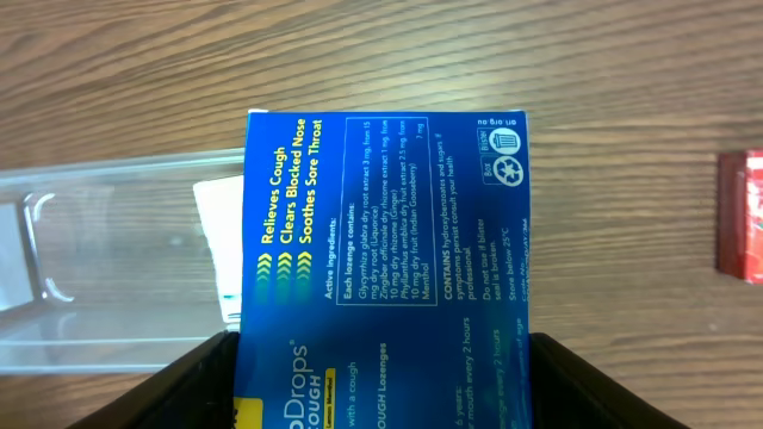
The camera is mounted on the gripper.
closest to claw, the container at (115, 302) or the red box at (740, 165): the red box
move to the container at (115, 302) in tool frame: left by 24.7 cm, down by 15.3 cm, forward by 21.8 cm
